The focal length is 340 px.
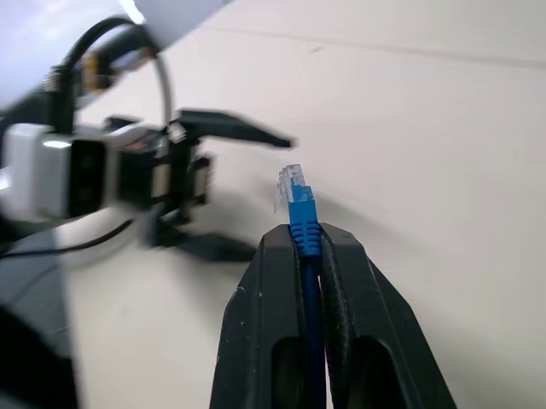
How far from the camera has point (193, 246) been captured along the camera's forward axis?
209 mm

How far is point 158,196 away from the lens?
21.0 cm

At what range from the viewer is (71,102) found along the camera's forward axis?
18.0 cm

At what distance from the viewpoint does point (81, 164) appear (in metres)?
0.178

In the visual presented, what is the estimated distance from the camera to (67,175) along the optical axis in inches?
6.75

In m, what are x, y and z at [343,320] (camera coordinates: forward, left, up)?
(0.062, -0.014, -0.021)

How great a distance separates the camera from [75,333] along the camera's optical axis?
25.3cm

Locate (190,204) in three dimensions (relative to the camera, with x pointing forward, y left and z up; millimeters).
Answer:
(224, 52, 0)

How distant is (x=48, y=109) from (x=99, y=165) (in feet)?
0.125

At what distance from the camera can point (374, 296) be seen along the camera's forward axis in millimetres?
65

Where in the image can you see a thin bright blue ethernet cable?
(299, 216)

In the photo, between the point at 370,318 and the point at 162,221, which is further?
the point at 162,221

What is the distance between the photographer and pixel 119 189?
20.9cm

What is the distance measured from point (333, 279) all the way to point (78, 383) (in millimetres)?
230

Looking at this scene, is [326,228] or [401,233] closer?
[326,228]

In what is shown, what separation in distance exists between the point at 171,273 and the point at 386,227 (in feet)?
0.516

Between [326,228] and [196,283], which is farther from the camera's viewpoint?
[196,283]

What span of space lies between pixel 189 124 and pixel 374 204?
0.131 metres
